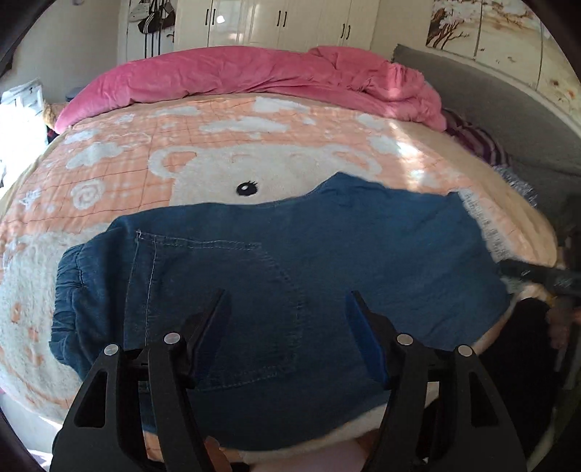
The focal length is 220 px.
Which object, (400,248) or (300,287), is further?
(400,248)

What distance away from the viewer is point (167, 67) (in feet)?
1.711

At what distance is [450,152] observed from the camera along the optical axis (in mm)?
609

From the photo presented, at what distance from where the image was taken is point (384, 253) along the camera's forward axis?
7.86 inches

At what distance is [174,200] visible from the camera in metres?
0.225

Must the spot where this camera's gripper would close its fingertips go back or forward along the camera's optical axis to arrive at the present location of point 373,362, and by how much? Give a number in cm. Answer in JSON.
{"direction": "back", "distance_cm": 5.9}

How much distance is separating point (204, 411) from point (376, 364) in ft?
0.298

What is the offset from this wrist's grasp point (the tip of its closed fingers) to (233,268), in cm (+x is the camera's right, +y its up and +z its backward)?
(-4.0, 1.3, -2.9)

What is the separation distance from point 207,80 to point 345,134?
552 millimetres

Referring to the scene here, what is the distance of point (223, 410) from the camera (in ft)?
0.293

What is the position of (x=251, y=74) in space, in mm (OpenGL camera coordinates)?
(-136, 597, -643)

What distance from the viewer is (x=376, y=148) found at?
1.391 feet

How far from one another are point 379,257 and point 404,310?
5.6 cm

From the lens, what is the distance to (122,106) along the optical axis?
51.7cm

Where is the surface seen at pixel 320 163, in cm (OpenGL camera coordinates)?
(4.9, 11.6, -33.0)

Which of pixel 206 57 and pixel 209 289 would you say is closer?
pixel 209 289

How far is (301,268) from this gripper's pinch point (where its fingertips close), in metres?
0.045

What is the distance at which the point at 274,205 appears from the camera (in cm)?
21.0

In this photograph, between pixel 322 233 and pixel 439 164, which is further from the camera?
pixel 439 164

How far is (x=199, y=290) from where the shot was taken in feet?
0.445

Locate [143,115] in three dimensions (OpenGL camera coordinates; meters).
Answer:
(-0.384, 0.328, -0.432)

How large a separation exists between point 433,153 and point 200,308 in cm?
67.5

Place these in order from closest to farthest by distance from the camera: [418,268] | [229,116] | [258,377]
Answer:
[258,377], [418,268], [229,116]

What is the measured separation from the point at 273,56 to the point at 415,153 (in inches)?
25.86

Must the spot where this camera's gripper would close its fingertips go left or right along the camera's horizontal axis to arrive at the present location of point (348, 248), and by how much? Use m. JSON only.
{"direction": "right", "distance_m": 0.053}

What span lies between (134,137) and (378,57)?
42.36 inches

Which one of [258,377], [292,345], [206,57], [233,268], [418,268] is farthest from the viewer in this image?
[206,57]
